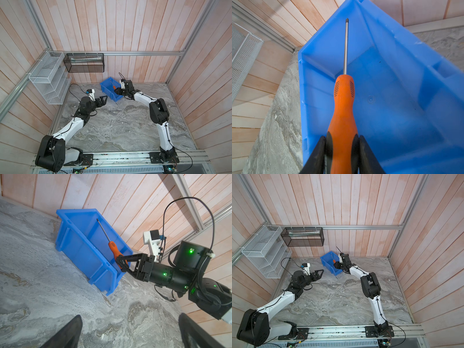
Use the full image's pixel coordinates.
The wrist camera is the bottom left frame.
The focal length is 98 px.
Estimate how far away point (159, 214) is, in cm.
52.1
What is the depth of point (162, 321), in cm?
46.3
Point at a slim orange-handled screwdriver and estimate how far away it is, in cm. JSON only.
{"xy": [112, 247], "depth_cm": 28.5}
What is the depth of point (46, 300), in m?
0.22
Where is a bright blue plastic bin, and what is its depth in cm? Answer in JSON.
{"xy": [78, 249], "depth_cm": 27.0}
